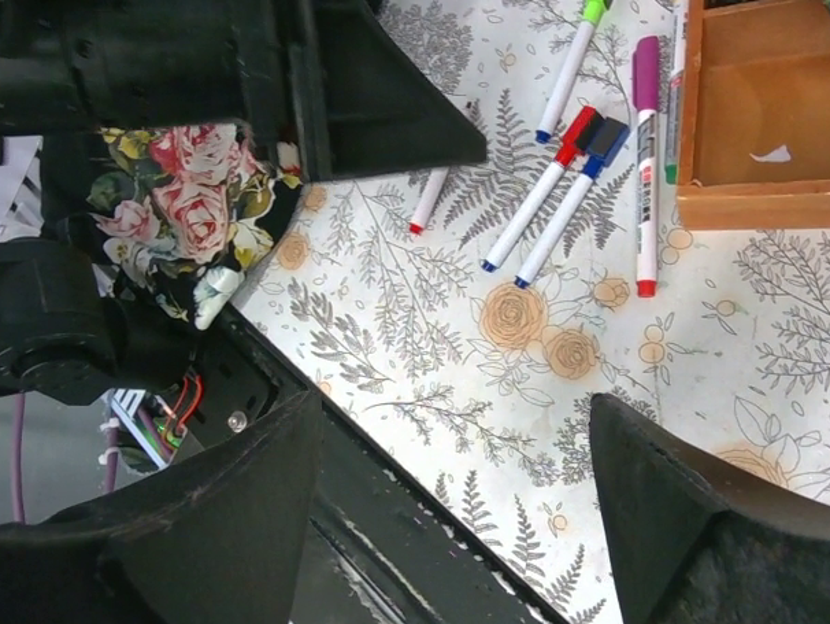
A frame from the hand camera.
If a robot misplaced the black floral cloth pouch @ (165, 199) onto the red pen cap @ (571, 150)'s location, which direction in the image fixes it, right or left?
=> left
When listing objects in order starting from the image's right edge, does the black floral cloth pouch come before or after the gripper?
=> after
